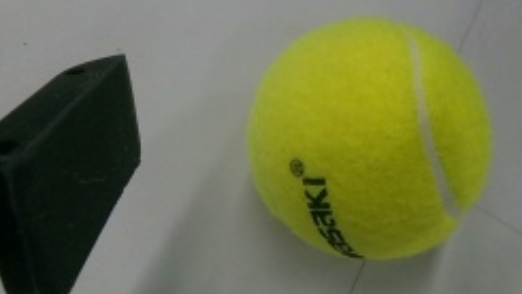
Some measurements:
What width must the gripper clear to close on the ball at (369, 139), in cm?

The ball at (369, 139): about 6.0 cm.

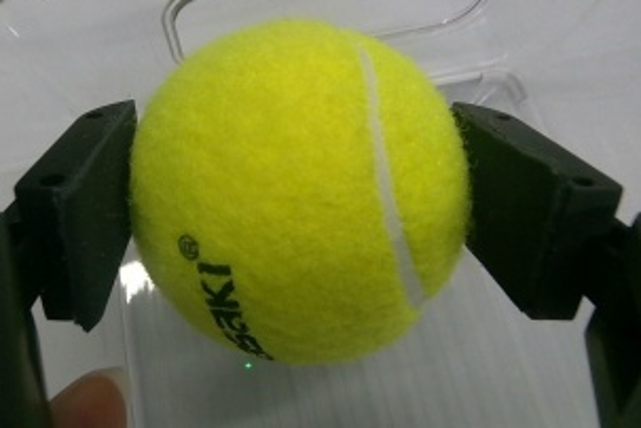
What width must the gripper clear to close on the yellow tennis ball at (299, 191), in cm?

The yellow tennis ball at (299, 191): about 6.5 cm.

